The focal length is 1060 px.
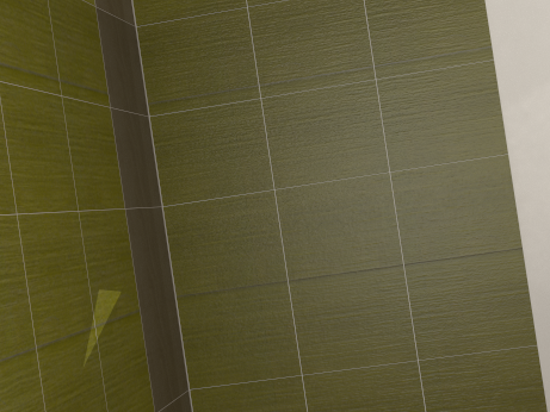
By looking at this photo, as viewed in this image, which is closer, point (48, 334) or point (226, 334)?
point (48, 334)

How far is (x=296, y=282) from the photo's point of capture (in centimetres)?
472

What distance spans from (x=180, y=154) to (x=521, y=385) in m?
1.82

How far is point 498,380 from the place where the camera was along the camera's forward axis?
457 centimetres

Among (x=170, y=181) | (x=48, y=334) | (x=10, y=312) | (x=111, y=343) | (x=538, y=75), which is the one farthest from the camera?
(x=170, y=181)

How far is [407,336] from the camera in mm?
4639

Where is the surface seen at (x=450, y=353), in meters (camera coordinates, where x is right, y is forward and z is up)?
(0.77, 4.61, -0.64)

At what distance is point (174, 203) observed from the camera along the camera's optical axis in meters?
4.81

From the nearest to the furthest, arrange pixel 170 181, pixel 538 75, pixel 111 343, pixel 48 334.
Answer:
pixel 48 334, pixel 111 343, pixel 538 75, pixel 170 181

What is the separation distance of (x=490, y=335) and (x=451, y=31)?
1337mm

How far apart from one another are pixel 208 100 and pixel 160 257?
2.43 ft

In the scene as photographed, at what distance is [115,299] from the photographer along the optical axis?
4026 mm

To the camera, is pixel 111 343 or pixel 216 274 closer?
pixel 111 343

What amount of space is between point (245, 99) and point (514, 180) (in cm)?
125

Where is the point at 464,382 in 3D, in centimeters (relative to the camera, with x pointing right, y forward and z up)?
(83, 460, -77)

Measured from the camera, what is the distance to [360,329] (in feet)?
15.3

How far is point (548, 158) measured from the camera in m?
4.52

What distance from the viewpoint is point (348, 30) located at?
4.67m

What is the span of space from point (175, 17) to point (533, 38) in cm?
160

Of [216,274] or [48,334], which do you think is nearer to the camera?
[48,334]

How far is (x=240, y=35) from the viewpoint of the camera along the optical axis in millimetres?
4752

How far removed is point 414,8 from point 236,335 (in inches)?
65.1

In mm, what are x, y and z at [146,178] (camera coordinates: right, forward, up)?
(-561, 4645, 123)
